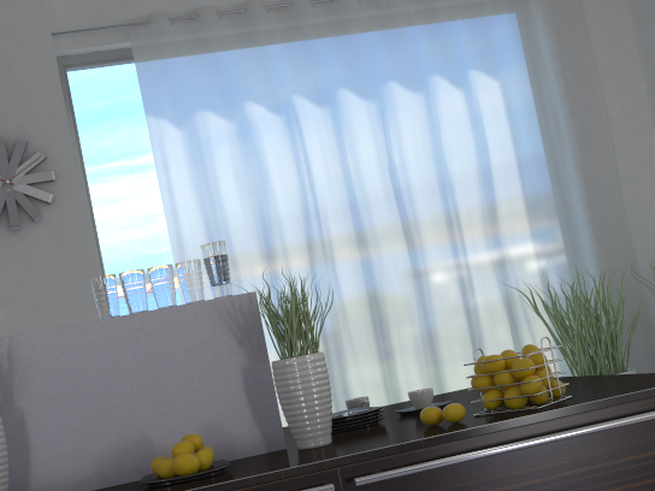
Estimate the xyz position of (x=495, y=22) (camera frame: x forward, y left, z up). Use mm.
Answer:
(6618, -998, 1333)

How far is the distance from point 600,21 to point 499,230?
1537 millimetres

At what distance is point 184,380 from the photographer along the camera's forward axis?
9.46 ft

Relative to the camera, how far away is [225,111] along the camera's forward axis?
607cm

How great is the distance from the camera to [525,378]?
2785 mm

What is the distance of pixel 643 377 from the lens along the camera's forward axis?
3.09 metres

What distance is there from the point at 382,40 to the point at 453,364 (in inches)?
77.1

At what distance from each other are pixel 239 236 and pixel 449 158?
1381 mm

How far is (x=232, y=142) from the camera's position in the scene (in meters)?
6.05

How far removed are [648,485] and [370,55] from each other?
4.09 metres

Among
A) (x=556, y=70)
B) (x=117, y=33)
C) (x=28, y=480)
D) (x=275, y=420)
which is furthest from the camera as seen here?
(x=556, y=70)

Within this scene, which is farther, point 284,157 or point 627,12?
point 627,12

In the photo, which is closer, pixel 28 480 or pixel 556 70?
pixel 28 480

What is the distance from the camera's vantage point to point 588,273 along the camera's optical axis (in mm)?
5950

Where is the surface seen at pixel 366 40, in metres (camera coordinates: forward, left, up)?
(6.39, -0.22, 1.20)

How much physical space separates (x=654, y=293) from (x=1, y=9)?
4.22 m

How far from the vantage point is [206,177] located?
6015 mm

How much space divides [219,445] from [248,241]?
319 cm

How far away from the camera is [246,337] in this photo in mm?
2949

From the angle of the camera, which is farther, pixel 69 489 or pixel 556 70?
pixel 556 70

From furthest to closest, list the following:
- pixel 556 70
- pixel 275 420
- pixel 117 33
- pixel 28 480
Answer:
1. pixel 556 70
2. pixel 117 33
3. pixel 275 420
4. pixel 28 480

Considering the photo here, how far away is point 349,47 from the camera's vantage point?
20.8ft

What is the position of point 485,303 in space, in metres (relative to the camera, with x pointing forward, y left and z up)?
(6.38, -0.93, -0.35)
